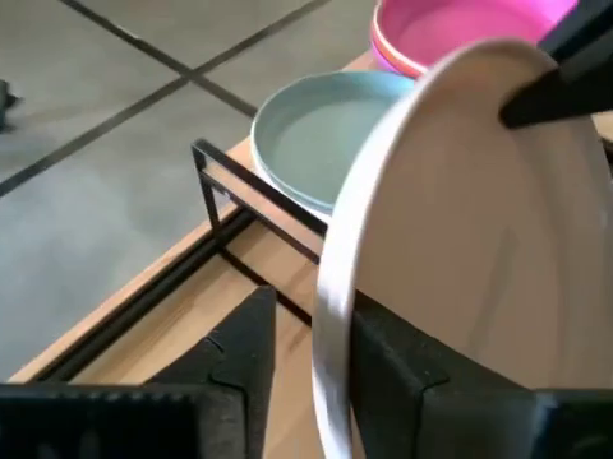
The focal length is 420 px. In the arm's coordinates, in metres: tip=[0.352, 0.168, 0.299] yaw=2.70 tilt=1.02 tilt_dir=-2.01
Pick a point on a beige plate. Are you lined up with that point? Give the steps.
Beige plate: pixel (470, 237)
Spot straight below the gripper: (311, 305)
Error right in the image ≈ 0.064 m
Error up in the image ≈ 0.044 m
Image right, in the arm's axes = (cos(yaw), sin(yaw)) = (cos(2.70), sin(2.70)) = (-0.904, 0.427)
Image up, in the arm's axes = (-sin(yaw), cos(yaw)) = (-0.427, -0.904)
Move = error right × image right + error up × image up = 0.064 × (-0.904, 0.427) + 0.044 × (-0.427, -0.904) = (-0.077, -0.012) m
Goal = tip + move = (0.352, 0.168) + (-0.077, -0.012) = (0.275, 0.156) m
Distance to move = √((-0.077)² + (-0.012)²) = 0.078 m
Lined up (within 0.02 m)? 0.078 ≥ 0.02, so no
